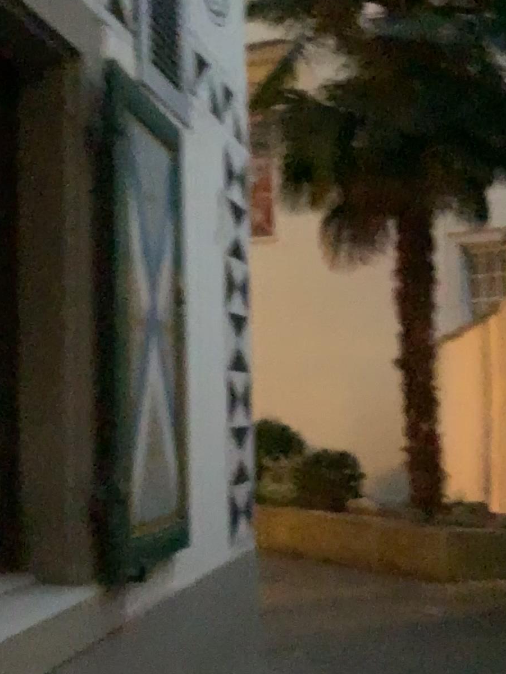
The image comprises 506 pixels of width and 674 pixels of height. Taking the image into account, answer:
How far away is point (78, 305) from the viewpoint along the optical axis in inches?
102

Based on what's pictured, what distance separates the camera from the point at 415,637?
16.0 ft

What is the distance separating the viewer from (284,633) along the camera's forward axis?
4.92 meters

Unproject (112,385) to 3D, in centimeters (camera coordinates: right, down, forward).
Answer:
(-42, 14, 269)

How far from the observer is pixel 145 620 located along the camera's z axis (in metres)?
2.89

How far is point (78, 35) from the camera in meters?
2.60

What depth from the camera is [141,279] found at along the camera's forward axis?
289cm

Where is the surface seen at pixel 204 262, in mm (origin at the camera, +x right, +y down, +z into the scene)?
(-199, -303, 3695)

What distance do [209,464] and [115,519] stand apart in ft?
3.45

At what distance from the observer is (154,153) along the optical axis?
10.0ft

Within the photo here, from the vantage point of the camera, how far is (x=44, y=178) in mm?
2579

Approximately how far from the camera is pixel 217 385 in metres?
3.87

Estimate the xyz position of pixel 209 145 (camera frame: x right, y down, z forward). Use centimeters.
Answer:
(-19, -82, 385)
